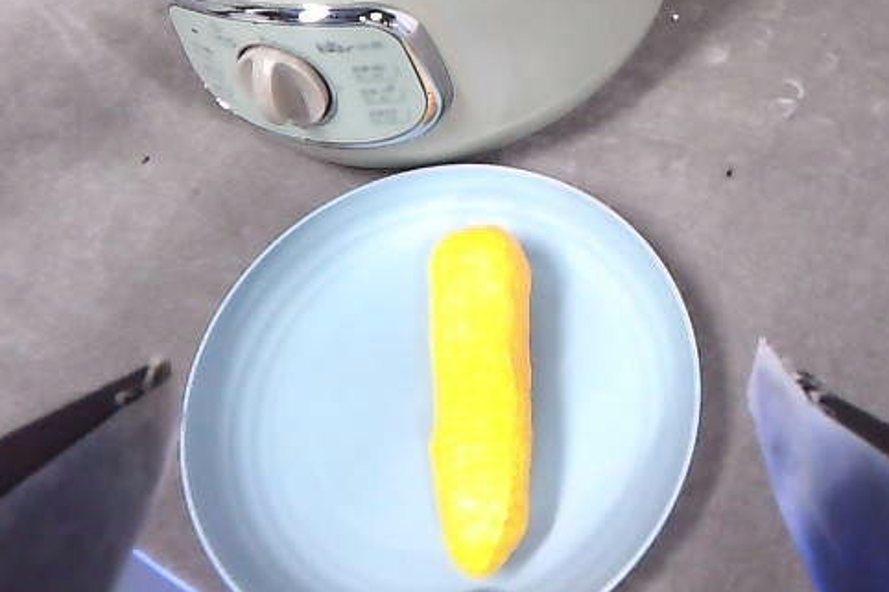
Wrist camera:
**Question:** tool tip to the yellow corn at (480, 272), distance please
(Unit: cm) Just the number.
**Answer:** 18.6

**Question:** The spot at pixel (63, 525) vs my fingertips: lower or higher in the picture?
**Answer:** lower

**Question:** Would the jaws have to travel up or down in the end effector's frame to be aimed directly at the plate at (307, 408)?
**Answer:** down

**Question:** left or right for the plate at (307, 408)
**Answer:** left

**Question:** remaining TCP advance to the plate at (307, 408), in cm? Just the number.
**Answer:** 17.5

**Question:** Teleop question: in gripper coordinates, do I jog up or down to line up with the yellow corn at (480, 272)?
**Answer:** down

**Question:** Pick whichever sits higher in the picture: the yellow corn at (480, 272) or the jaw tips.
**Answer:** the yellow corn at (480, 272)

